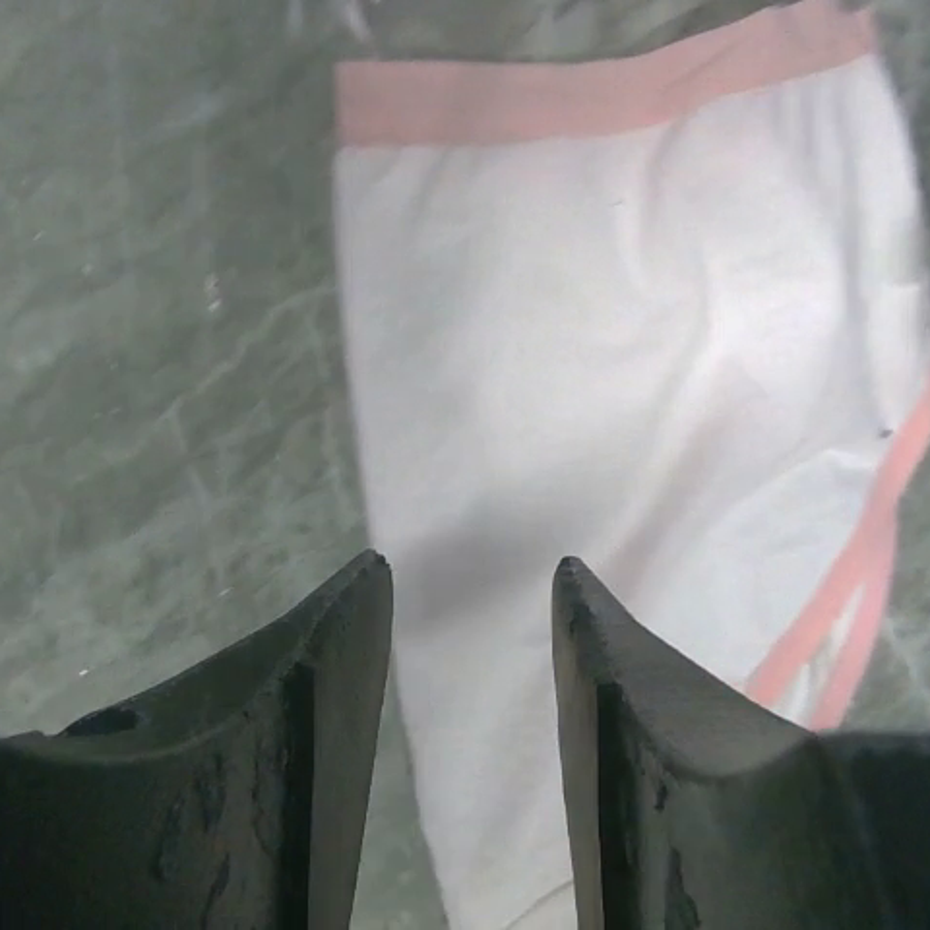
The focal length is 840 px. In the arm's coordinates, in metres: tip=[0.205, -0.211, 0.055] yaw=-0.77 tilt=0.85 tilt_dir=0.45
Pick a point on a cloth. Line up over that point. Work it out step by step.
Cloth: at (640, 289)
Going straight down, the gripper lands at: (407, 528)
Offset right in the image ≈ 0.055 m
Offset up in the image ≈ 0.055 m
Image right, in the arm's axes = (cos(yaw), sin(yaw)) = (cos(-0.77), sin(-0.77)) = (0.718, -0.696)
Image up, in the arm's axes = (-sin(yaw), cos(yaw)) = (0.696, 0.718)
Move = offset right × image right + offset up × image up = 0.055 × (0.718, -0.696) + 0.055 × (0.696, 0.718) = (0.078, 0.001) m
New position = tip + move = (0.205, -0.211) + (0.078, 0.001) = (0.283, -0.210) m
Length of the move = √(0.078² + 0.001²) = 0.078 m
Lined up to begin with (within 0.02 m)? 0.078 ≥ 0.02, so no
